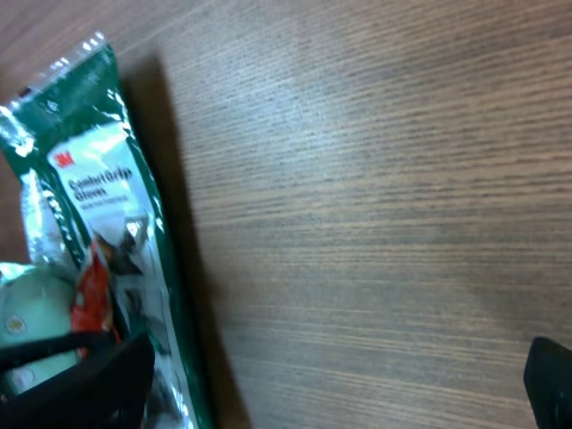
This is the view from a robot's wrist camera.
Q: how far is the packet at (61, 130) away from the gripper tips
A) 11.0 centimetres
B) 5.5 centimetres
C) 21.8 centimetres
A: C
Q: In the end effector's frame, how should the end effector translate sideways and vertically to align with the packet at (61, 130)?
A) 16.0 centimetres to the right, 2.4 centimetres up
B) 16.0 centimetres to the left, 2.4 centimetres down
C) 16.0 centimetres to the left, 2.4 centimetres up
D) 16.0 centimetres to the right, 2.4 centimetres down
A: C
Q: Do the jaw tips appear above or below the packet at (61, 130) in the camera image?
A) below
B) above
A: A
